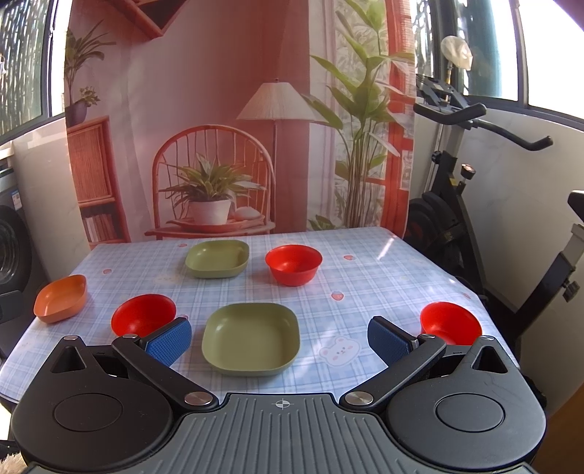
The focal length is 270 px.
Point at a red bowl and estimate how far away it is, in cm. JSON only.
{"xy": [301, 260], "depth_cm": 61.5}
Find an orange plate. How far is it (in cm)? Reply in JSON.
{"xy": [64, 296], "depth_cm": 50.6}
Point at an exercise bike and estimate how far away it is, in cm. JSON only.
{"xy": [438, 229], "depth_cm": 90.4}
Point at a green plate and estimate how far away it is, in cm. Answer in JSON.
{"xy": [248, 340], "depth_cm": 42.4}
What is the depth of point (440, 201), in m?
0.890
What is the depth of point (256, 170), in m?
0.861
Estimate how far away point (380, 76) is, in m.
0.728
